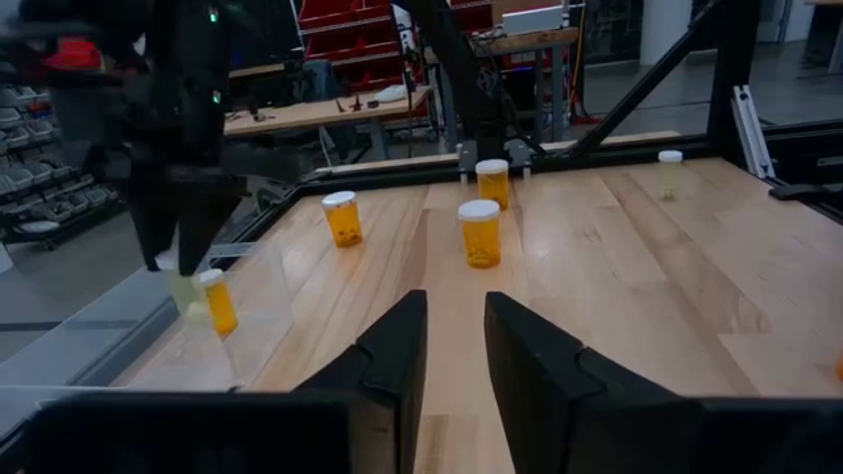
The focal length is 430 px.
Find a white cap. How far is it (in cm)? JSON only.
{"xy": [481, 210], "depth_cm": 46.0}
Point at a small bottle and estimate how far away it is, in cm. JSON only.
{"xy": [212, 277], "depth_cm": 40.4}
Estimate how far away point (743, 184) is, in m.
0.58
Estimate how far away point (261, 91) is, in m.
2.88
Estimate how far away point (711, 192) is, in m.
0.58
